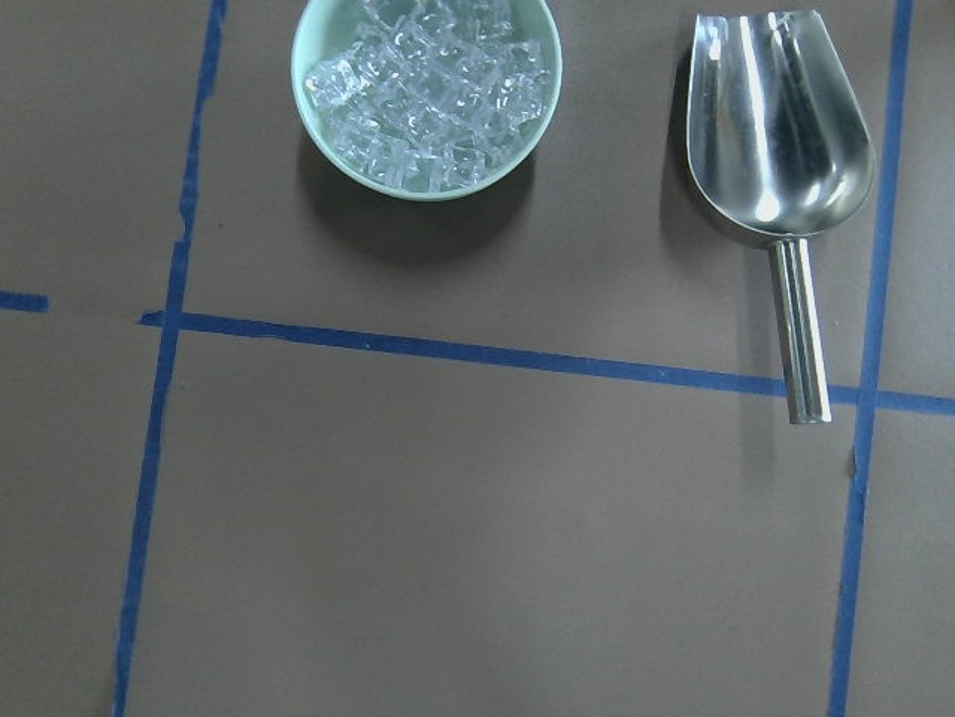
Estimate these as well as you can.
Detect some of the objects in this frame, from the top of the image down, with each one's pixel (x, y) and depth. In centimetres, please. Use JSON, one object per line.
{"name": "light green bowl", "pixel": [326, 27], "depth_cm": 35.9}
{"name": "metal scoop", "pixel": [779, 142], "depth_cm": 37.8}

